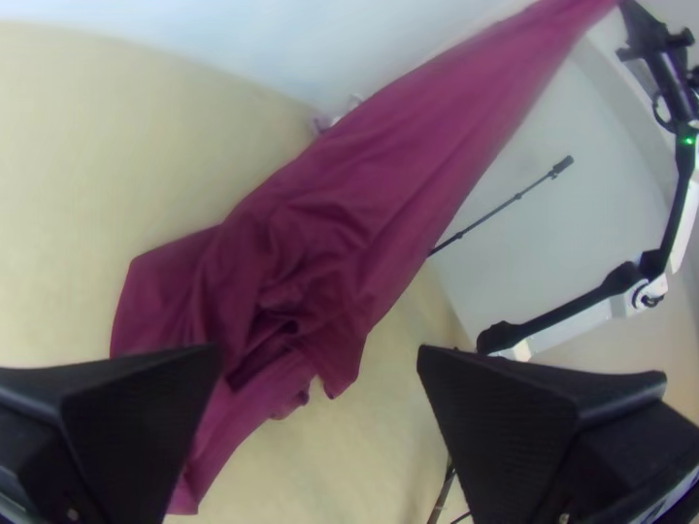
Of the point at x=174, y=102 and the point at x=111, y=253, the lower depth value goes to the point at x=111, y=253.
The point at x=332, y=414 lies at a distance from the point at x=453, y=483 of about 10.2 inches.
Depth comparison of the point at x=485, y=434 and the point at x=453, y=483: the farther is the point at x=453, y=483.
